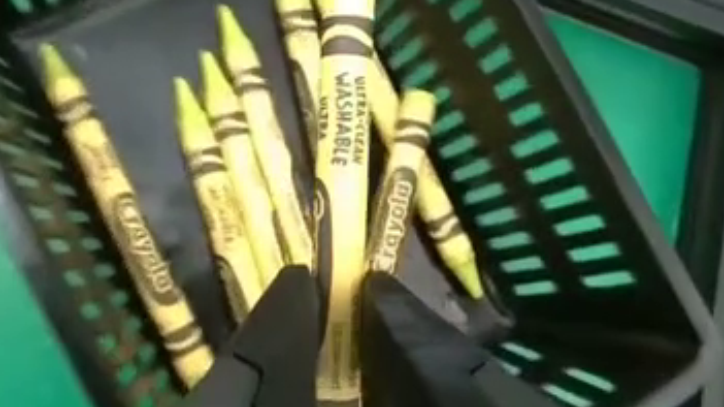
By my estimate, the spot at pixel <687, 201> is eight inches from the camera.
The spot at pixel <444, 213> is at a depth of seven inches.
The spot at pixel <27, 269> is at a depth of four inches.
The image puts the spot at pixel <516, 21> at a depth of five inches.
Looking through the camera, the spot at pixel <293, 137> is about seven inches away.
